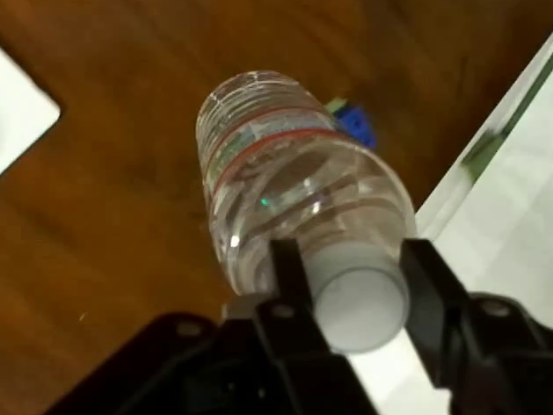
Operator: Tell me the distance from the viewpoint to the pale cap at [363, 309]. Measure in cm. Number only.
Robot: 16
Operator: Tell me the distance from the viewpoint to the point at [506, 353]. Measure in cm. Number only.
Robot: 11
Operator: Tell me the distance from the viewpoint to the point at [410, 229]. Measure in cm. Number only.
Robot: 19
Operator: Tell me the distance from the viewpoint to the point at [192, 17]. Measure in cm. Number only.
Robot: 43
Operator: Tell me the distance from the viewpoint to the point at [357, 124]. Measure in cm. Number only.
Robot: 46
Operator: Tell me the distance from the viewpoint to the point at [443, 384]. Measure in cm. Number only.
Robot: 14
